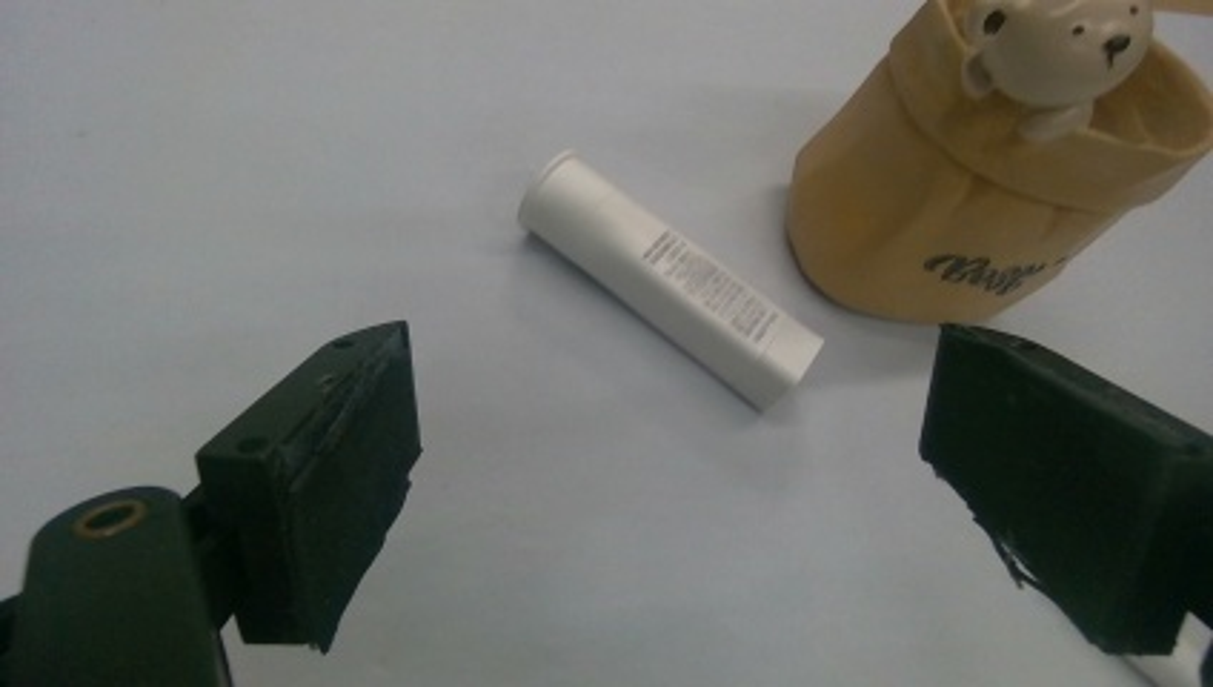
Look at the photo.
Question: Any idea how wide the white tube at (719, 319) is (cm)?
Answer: 2.5 cm

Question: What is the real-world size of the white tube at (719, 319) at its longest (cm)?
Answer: close to 8.9 cm

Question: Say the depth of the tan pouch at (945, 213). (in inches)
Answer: Roughly 6.4 in.

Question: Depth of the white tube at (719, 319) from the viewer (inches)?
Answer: About 6.5 in.

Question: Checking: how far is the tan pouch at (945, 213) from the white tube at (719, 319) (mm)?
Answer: roughly 65 mm

